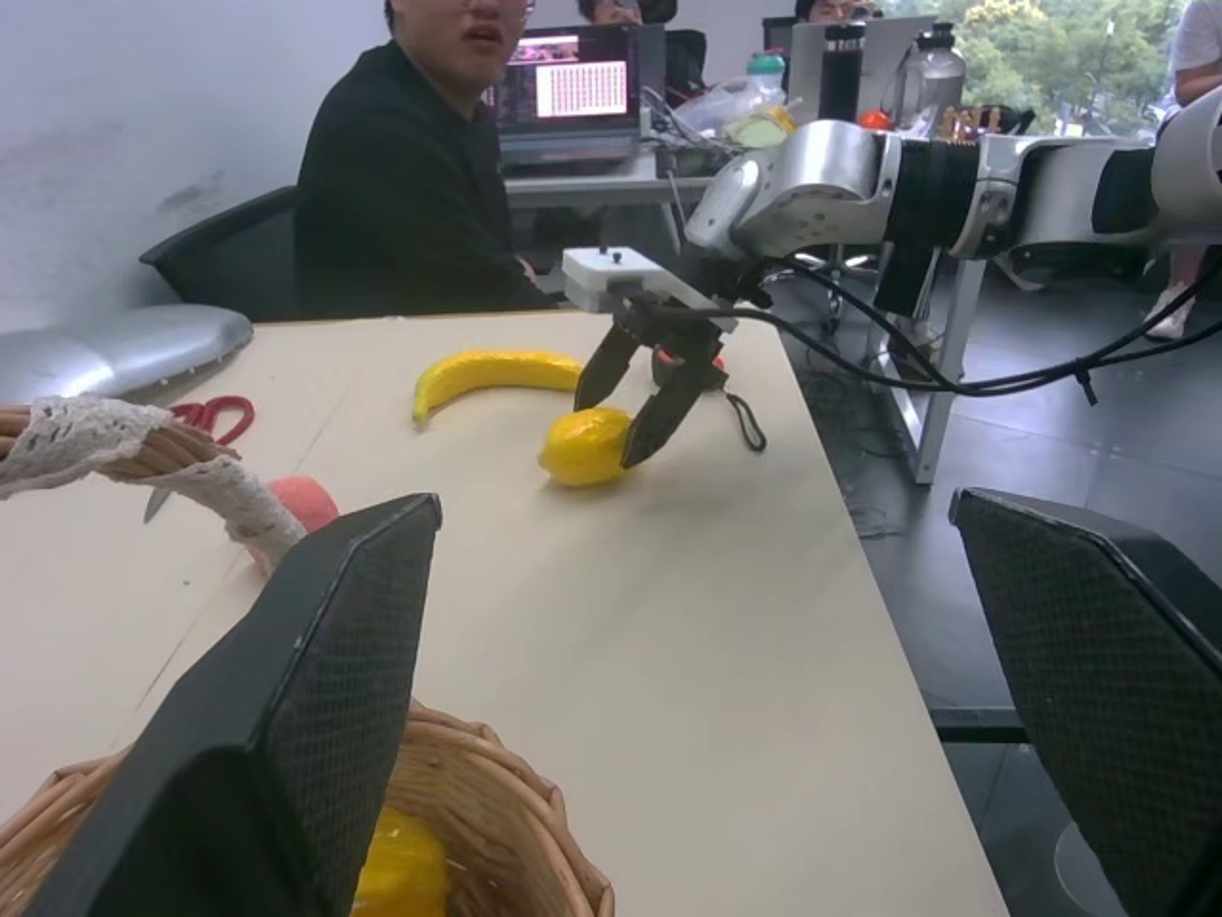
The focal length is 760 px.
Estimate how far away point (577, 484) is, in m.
0.50
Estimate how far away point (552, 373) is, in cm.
63.1
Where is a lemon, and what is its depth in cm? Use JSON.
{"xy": [583, 447], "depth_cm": 48.1}
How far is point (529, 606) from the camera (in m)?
0.42
